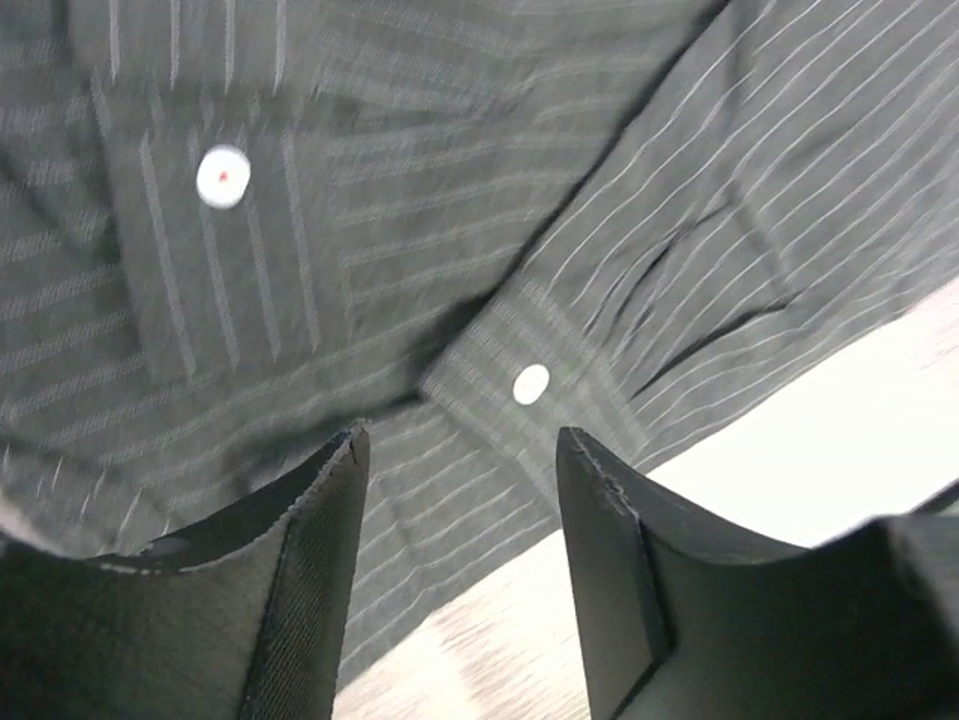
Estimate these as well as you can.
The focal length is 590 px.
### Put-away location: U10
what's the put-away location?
The put-away location is U10.

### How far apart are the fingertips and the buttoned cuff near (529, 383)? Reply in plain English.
It's 2.6 in.

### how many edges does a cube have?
12 edges

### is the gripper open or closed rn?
It's open, with a clear gap between the two fingers.

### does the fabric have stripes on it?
Yes, thin light stripes.

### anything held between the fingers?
No, there's nothing held between the fingers.

